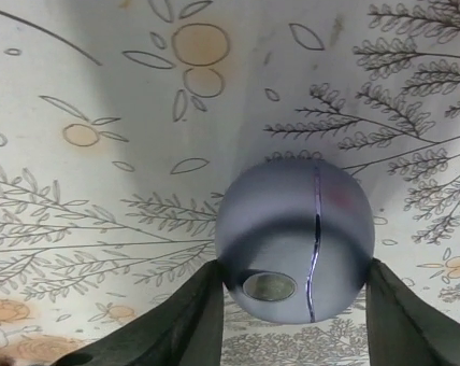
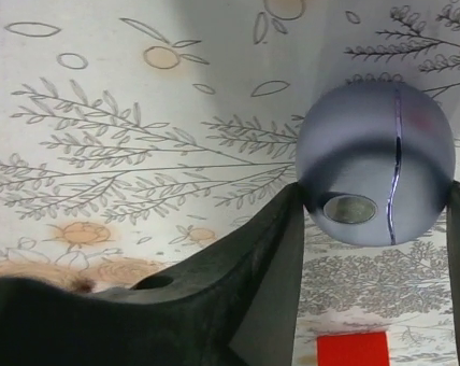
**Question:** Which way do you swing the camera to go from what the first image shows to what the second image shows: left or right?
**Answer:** left

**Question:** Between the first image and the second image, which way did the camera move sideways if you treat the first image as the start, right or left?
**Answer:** left

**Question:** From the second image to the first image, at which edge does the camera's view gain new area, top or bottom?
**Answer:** top

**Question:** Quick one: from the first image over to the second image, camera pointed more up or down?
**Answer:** down

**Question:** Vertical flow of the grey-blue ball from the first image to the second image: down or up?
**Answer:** up

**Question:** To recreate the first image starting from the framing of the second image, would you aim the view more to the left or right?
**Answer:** right

